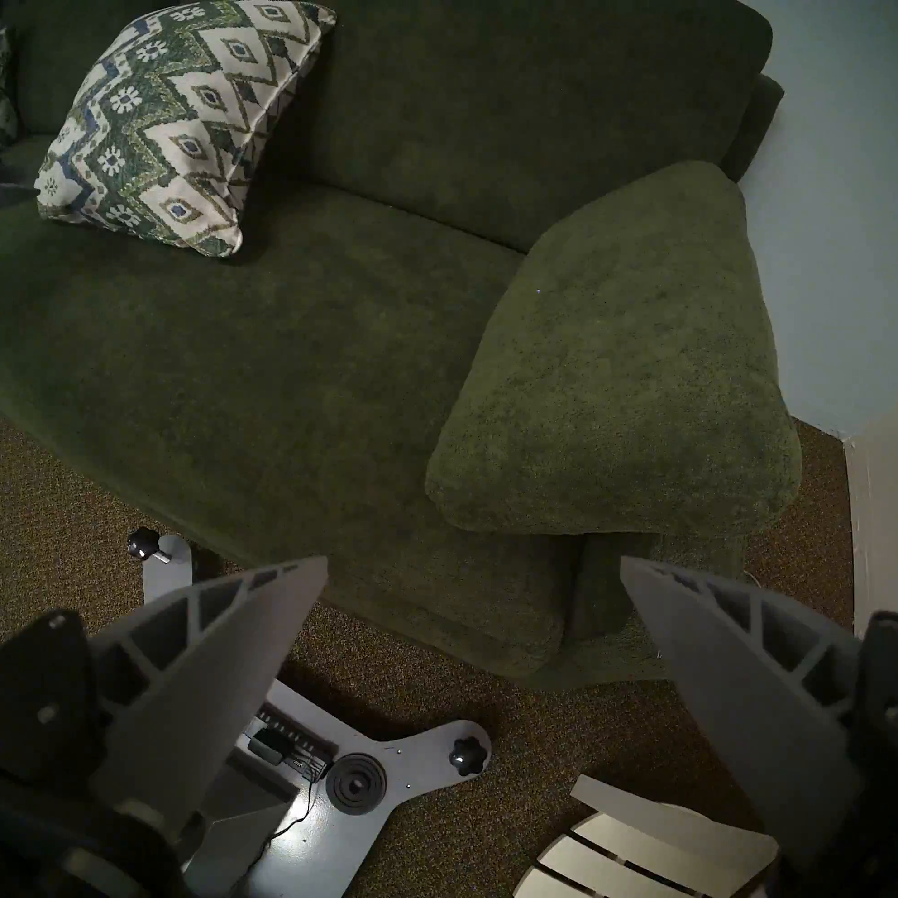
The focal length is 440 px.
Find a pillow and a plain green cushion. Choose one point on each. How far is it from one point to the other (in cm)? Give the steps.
Pillow: pixel (621, 407), depth ≈ 29.2 cm
Plain green cushion: pixel (263, 397), depth ≈ 48.4 cm
Difference in the image plane ≈ 33.9 cm
Depth difference = 48.4 − 29.2 = 19.2 cm
Total distance = √(difference in the image plane² + depth difference²) = √(33.9² + 19.2²) = 39.0 cm
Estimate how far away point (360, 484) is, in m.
0.45
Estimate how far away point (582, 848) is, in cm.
63.8
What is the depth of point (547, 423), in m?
0.32
